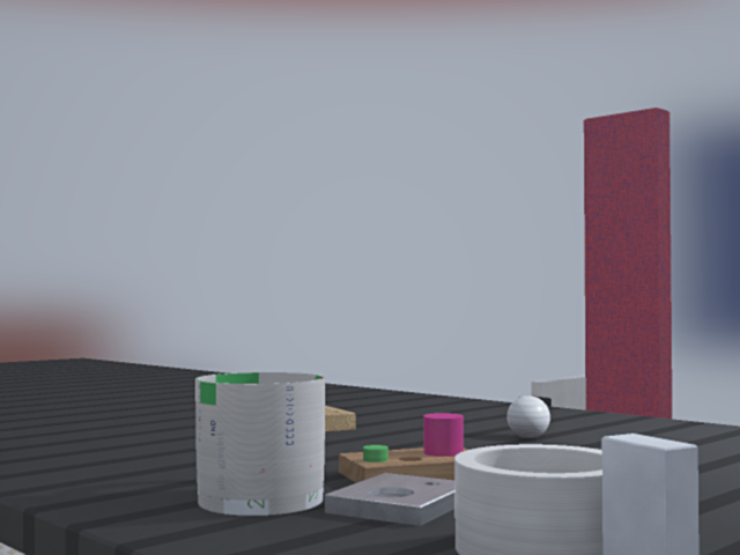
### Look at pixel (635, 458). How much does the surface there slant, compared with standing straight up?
0°

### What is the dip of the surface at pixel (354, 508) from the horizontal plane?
90°

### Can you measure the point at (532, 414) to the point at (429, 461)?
20.7 cm

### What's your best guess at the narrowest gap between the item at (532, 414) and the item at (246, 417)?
25.1 cm

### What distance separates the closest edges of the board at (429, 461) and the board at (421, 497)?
0.8 cm

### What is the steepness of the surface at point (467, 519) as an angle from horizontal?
90°

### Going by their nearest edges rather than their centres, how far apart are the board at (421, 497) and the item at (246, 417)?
1.4 cm

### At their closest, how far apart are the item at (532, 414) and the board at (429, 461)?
12.9 cm

